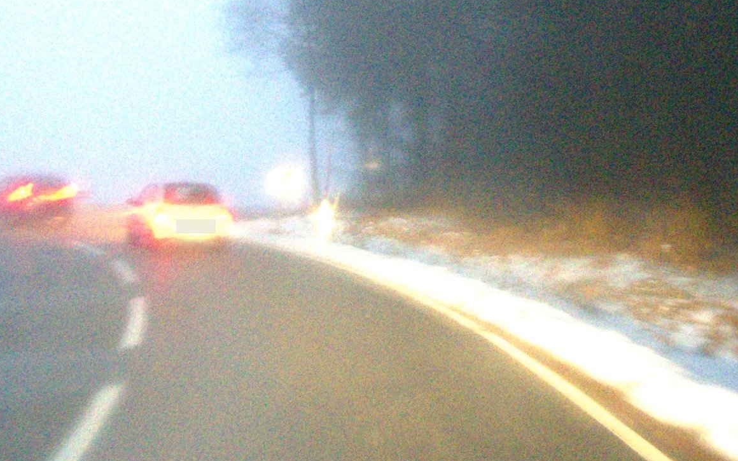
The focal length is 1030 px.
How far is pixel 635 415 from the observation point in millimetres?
6606

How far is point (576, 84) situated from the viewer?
20.8 meters

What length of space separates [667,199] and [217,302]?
31.9ft

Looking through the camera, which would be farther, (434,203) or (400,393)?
(434,203)

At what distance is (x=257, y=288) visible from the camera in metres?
14.3

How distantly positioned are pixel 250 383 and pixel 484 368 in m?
1.85

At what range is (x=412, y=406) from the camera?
7026 mm

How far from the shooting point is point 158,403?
23.7 ft

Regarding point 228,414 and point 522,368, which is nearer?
point 228,414

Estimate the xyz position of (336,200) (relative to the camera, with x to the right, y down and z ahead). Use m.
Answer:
(-0.68, -0.60, 21.62)

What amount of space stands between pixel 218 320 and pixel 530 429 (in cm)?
579

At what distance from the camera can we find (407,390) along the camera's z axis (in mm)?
7531

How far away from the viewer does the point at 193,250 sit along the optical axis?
67.4 ft

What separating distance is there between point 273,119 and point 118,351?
1595 centimetres

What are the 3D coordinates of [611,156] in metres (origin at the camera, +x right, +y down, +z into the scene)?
(4.70, -1.37, 19.75)

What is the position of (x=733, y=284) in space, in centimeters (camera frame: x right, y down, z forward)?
(471, 67, 1312)

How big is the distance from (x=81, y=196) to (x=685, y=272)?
68.7 feet

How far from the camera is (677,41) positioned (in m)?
15.4

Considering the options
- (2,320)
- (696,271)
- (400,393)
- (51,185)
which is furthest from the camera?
(51,185)

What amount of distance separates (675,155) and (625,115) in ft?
4.00

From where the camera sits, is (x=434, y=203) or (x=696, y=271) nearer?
(x=696, y=271)

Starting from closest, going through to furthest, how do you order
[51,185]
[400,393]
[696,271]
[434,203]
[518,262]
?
[400,393]
[696,271]
[518,262]
[51,185]
[434,203]

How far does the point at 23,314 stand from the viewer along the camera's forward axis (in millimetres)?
12247
